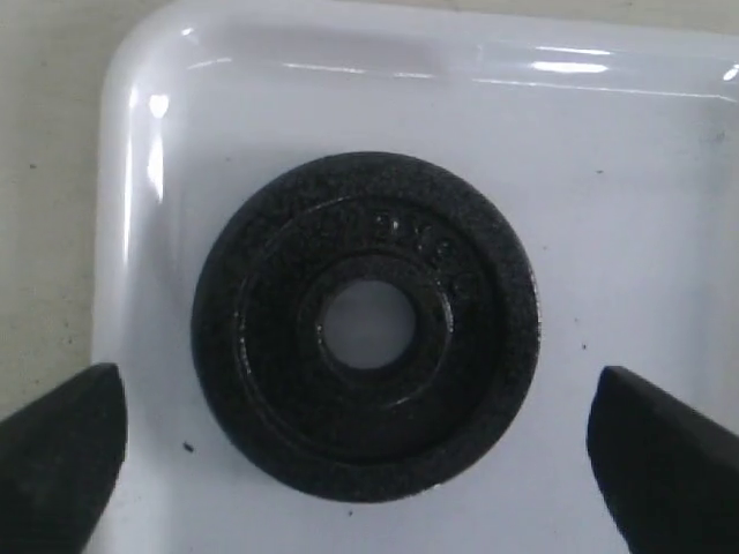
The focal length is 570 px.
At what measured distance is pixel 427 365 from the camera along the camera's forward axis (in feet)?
0.47

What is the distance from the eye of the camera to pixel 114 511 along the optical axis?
0.15m

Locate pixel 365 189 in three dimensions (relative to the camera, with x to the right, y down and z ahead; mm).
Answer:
(-1, -16, 139)

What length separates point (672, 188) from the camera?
0.548ft

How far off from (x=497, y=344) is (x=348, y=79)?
0.265 ft

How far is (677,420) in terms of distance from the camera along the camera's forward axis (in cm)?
9.5

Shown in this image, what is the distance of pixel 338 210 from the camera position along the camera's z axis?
0.14m

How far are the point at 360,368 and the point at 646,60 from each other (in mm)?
117

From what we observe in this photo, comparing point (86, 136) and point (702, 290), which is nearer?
point (86, 136)

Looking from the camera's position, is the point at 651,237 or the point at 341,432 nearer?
the point at 341,432

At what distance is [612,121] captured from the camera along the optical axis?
0.16 m

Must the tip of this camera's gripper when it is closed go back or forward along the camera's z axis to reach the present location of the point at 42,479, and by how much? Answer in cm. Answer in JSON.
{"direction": "back", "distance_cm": 3.3}

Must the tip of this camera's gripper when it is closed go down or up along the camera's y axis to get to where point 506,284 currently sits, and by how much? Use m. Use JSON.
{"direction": "up", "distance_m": 0.024}

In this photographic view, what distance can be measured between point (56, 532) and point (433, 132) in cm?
12.3

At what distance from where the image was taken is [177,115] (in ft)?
0.49

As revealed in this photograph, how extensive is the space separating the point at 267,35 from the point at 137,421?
0.11m

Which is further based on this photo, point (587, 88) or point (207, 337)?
point (587, 88)

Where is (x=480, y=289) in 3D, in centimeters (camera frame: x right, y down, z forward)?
(2.9, 0.9, 14.5)

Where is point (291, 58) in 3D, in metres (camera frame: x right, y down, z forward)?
(-0.020, -0.052, 0.152)

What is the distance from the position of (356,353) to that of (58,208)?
0.09 metres

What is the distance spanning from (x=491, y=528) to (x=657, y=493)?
0.264 ft

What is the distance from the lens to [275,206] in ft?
0.45

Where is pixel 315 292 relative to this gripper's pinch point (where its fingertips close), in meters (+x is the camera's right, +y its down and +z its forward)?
(-0.012, -0.022, 0.019)

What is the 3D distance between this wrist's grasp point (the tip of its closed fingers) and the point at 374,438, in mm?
27

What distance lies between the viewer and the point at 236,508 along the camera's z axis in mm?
158
